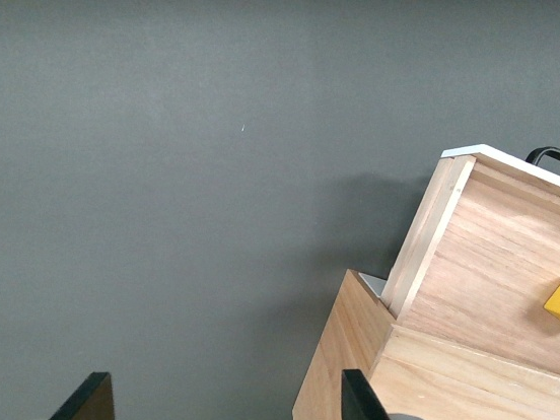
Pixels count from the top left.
Give the lateral move that would center the gripper on the black bar handle.
[A] 32.9 cm left
[B] 32.9 cm right
=> [B]
how much further does the gripper need to advance to be level with the black bar handle
[A] 52.4 cm
[B] 7.0 cm
[C] 26.7 cm
[D] 13.6 cm
=> [C]
